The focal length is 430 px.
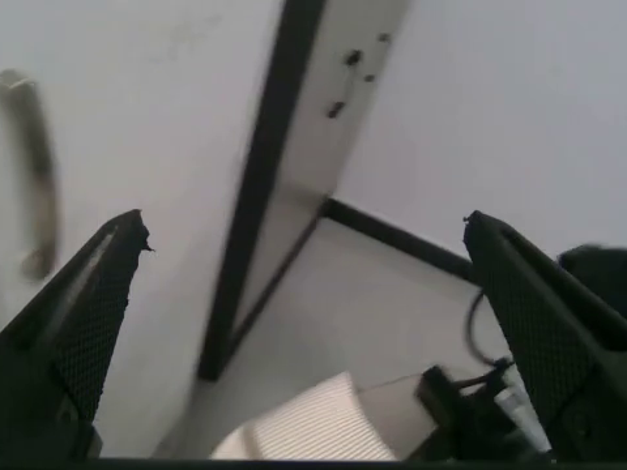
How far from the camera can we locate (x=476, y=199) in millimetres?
1159

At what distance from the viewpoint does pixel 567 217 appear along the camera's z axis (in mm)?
1128

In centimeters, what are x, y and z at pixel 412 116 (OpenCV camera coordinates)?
(23.9, -29.2, 108.2)

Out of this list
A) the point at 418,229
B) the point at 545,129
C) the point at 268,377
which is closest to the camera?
the point at 268,377

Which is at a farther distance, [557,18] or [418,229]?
[418,229]

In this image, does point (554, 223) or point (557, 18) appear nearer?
point (557, 18)

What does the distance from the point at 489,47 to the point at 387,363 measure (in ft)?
2.39

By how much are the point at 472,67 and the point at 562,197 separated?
39.9 cm

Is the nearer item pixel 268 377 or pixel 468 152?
pixel 268 377

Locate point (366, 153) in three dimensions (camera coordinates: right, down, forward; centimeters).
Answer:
(13.5, -21.7, 115.6)

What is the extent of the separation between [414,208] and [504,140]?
27.6 centimetres

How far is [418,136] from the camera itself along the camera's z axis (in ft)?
3.61

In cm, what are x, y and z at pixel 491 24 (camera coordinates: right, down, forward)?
(37.8, -45.2, 94.9)

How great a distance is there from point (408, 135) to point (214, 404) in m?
0.78

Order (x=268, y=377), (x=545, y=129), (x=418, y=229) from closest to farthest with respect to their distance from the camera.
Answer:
(x=268, y=377), (x=545, y=129), (x=418, y=229)

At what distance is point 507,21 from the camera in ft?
3.08

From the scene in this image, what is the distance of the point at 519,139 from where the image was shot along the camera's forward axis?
1047mm

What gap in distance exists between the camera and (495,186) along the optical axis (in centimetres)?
111.9

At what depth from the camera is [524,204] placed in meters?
1.13

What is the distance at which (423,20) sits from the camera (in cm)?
96.8

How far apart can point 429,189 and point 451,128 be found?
0.562 ft

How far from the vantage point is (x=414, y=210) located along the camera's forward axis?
121.2 cm

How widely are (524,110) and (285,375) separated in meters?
0.80
